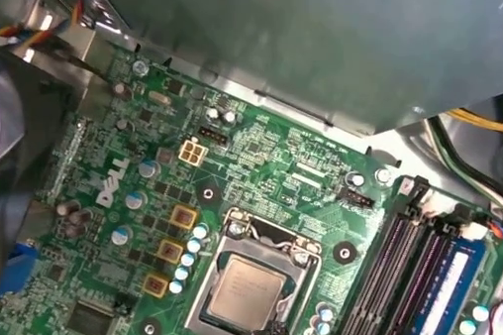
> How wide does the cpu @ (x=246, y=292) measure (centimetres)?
3.1 cm
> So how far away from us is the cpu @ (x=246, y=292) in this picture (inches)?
7.6 in
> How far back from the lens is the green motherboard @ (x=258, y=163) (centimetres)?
19.9 cm
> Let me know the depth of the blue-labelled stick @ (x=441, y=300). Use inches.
7.2 in
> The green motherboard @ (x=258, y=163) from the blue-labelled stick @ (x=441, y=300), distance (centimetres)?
10.9 cm
